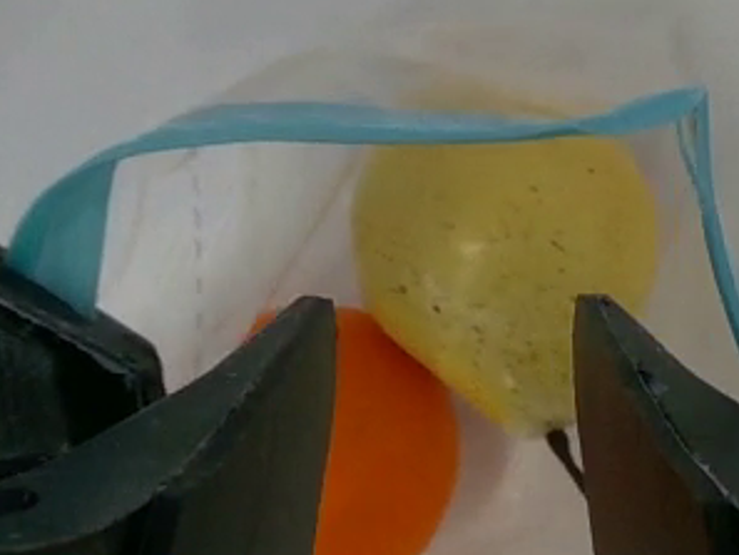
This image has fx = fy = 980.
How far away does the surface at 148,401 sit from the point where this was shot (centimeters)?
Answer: Depth: 13.5 cm.
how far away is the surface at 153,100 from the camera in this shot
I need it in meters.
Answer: 0.326 m, roughly.
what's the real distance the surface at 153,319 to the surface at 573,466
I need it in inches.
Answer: Looks like 5.5 in.
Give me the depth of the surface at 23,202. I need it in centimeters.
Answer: It's about 33.9 cm away.
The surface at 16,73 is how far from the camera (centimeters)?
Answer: Close to 34.4 cm.
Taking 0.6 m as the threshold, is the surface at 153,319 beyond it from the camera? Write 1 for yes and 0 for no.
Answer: 0
